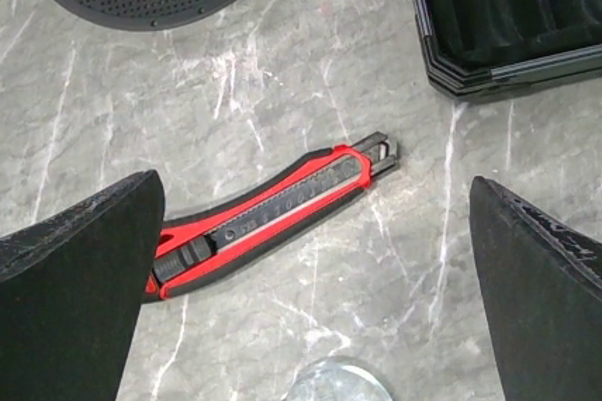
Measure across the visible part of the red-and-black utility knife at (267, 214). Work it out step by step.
Real span: about 3.1 cm
Edge pixels: (255, 188), (281, 242)
Span in pixels = sqrt((281 - 255)^2 + (242 - 188)^2) = 60 px
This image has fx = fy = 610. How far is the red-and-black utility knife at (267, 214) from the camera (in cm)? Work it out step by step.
Depth = focal length * real span / span in pixels = 610 * 3.1 / 60 = 31.5 cm
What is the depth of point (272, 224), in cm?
31.3
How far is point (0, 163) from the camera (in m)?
0.364
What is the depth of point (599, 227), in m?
0.300
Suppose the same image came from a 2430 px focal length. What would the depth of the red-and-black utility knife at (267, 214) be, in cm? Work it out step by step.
Depth = focal length * real span / span in pixels = 2430 * 3.1 / 60 = 125.5 cm
